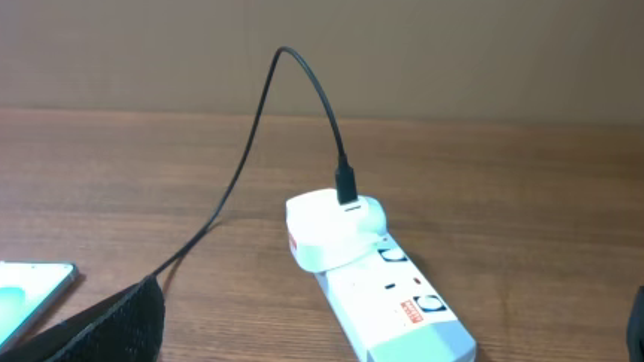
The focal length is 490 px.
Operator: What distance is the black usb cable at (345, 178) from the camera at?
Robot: 35.3 cm
